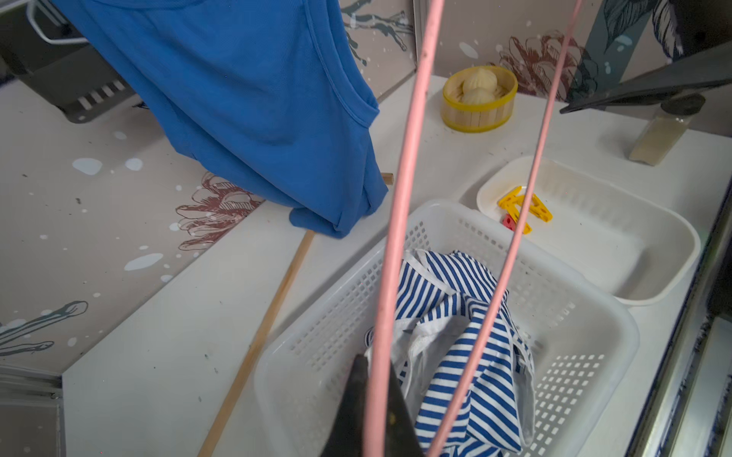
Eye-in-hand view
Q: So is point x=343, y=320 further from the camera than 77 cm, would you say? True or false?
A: False.
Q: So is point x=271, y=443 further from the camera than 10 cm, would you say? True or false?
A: True.
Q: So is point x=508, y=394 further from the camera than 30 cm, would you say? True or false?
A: False.
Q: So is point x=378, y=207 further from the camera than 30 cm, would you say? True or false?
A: True.
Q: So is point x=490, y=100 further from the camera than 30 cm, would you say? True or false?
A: True.
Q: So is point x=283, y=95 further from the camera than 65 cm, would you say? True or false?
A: False.
